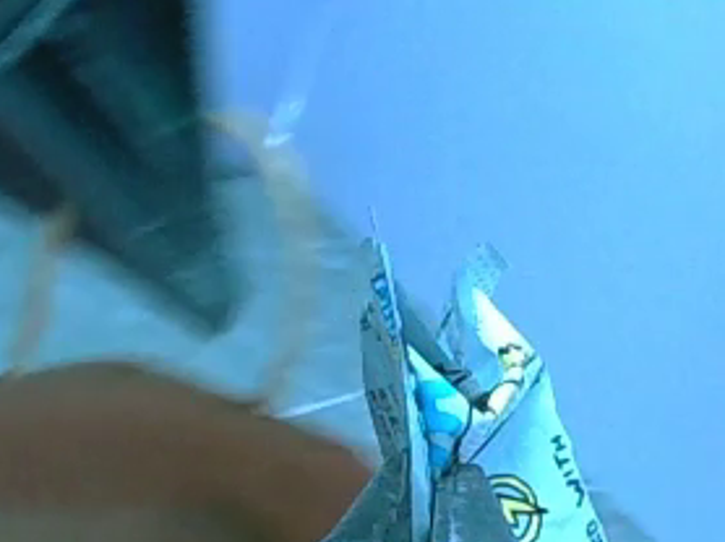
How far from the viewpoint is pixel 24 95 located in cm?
23.0

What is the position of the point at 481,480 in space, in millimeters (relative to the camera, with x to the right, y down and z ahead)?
(15, 27, 131)

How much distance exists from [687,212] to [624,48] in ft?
0.43

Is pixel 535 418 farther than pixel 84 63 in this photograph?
No

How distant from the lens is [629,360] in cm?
80.5

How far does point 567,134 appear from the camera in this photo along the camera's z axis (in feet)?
2.68

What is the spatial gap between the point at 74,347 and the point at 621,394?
1.377 feet

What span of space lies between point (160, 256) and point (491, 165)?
0.65 meters

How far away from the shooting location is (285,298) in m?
0.87

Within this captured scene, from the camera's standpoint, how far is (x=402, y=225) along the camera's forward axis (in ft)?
3.17

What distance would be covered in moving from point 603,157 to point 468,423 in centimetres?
68.0

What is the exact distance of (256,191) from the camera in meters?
0.98

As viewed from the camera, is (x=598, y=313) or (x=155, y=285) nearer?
(x=155, y=285)

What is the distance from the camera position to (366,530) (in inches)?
4.34

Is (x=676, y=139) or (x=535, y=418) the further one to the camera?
(x=676, y=139)

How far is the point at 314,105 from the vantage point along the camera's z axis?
1027 millimetres

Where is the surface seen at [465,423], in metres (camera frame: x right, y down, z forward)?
(0.015, 0.022, 0.146)
